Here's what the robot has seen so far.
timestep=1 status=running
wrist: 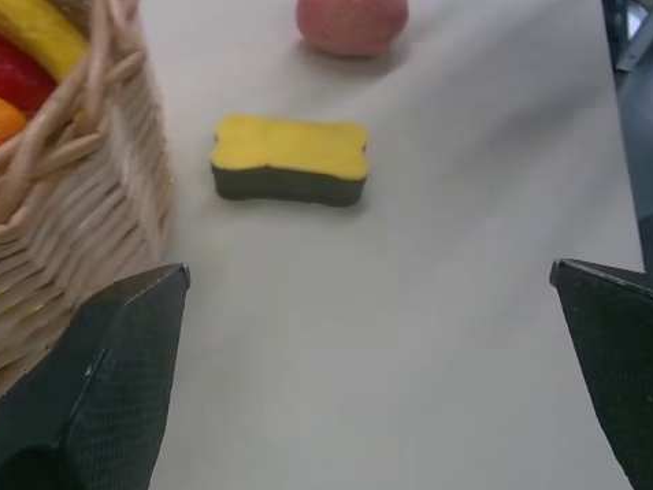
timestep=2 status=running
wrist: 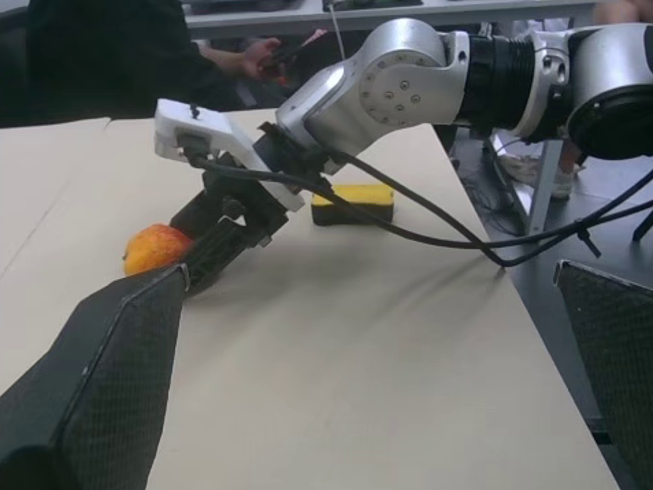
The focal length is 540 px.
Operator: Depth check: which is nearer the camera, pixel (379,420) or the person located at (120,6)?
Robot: pixel (379,420)
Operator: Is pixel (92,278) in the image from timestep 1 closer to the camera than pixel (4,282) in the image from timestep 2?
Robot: yep
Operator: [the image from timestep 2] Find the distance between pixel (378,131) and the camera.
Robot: about 36.8 cm
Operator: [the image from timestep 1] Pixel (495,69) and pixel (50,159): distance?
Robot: about 28.0 cm
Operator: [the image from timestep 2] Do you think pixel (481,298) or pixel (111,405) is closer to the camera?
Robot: pixel (111,405)
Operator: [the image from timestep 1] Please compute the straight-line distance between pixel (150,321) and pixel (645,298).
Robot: about 7.2 cm
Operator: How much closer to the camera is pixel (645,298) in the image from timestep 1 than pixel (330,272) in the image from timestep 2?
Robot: 34.0 cm
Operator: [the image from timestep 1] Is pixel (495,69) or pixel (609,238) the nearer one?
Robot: pixel (609,238)
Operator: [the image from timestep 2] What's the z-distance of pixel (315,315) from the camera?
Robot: about 38.2 cm
